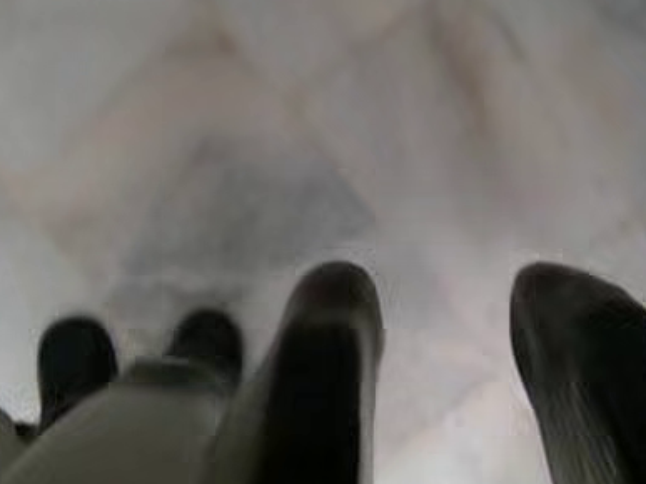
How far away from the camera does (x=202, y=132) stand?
2.166 ft

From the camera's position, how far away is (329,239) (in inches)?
25.59

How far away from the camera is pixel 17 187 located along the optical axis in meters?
0.674

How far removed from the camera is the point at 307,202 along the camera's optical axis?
2.139 feet

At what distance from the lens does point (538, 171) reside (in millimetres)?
635

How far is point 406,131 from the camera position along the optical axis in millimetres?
646

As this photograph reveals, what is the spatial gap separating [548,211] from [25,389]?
0.532m

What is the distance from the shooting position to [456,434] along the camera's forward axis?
2.098 feet

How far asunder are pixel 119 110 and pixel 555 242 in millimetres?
439

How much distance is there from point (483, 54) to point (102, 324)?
1.478 ft

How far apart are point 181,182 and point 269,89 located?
0.124 metres

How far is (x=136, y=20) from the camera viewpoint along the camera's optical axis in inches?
26.25

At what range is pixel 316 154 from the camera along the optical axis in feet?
2.140

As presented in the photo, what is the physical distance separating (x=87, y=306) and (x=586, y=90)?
0.525 metres

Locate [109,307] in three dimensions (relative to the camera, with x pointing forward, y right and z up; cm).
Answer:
(66.5, -20.4, -6.3)

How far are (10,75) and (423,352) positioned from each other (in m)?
0.481

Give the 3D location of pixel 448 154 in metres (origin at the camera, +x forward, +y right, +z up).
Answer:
(0.643, 0.122, 0.084)

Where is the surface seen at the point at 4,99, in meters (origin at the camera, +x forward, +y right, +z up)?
(0.677, -0.308, 0.138)
